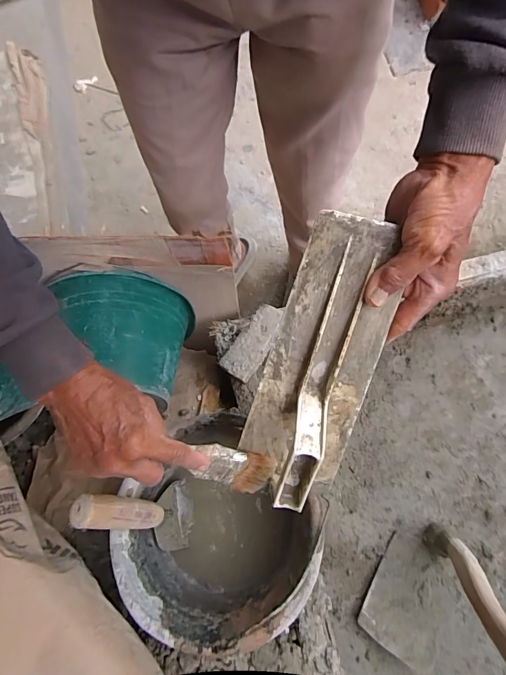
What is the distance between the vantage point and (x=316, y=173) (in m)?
0.55

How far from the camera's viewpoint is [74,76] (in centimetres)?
130.2

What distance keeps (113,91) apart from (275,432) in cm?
134.8

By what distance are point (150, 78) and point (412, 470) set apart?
0.94 metres

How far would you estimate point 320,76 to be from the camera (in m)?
0.39

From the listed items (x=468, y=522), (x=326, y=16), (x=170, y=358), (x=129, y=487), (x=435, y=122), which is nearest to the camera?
(x=435, y=122)

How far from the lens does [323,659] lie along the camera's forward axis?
1.761ft

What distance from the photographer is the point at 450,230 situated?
27.6 centimetres

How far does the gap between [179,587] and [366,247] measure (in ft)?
1.59

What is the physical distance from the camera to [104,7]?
1.243 feet

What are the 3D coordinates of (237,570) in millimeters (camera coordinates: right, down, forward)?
(-21, 323, 516)

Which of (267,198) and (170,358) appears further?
(267,198)

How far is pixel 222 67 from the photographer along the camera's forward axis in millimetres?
450

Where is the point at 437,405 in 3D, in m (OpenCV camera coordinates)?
(0.473, 0.175, 0.955)

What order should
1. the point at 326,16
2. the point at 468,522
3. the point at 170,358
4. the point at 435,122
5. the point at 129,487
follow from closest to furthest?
the point at 435,122 < the point at 326,16 < the point at 129,487 < the point at 170,358 < the point at 468,522

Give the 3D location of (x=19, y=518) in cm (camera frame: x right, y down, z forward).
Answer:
(-26.0, 20.1, 41.4)

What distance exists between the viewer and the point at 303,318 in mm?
334

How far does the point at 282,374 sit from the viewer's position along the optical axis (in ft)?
1.18

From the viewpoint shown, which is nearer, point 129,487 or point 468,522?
point 129,487

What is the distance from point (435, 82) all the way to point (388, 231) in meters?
0.12

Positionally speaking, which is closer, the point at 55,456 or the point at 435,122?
the point at 435,122

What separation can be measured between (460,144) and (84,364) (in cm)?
34.2

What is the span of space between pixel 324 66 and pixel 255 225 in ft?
2.40
